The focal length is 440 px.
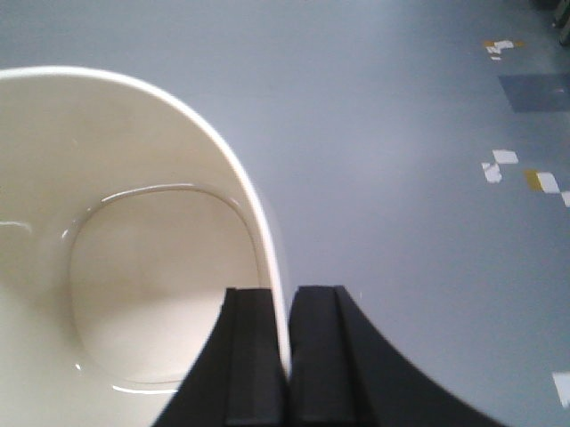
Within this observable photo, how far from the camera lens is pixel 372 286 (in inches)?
45.01

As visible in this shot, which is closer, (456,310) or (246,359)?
(246,359)

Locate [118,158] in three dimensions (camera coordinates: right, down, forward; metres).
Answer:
(-0.079, -0.019, 0.212)

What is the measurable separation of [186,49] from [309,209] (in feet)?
2.847

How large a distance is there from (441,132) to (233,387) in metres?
1.480

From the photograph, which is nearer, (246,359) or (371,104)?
(246,359)

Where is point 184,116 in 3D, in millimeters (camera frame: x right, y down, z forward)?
(-39, -33, 175)

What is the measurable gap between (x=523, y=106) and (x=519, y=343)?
0.836m

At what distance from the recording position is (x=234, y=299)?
11.4 centimetres

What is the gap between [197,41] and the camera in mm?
1733

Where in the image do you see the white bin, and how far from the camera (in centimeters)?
[134,266], 23.9 centimeters

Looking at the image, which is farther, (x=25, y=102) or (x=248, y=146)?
(x=248, y=146)

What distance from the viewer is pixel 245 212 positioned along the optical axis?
0.769 feet

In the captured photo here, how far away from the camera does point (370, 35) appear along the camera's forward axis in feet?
5.718

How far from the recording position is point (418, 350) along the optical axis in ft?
3.438

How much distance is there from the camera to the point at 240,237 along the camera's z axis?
23.8 centimetres

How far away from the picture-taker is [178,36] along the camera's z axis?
5.764ft

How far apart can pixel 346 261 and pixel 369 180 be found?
0.942ft
